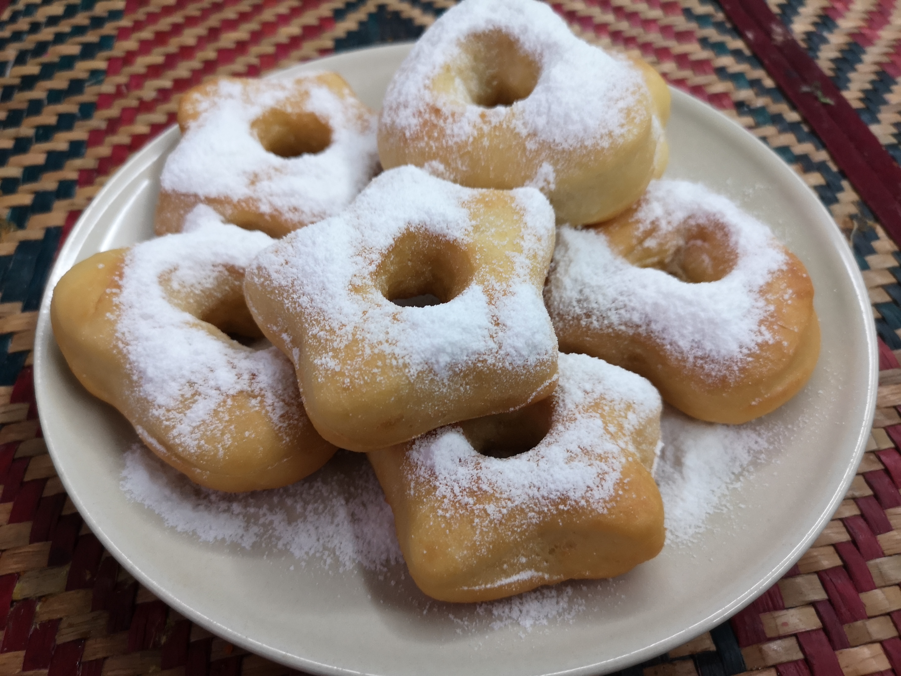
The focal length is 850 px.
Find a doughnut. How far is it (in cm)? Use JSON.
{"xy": [395, 337], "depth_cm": 20.8}
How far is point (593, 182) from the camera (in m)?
0.24
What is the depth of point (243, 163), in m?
0.27
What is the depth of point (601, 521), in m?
0.21
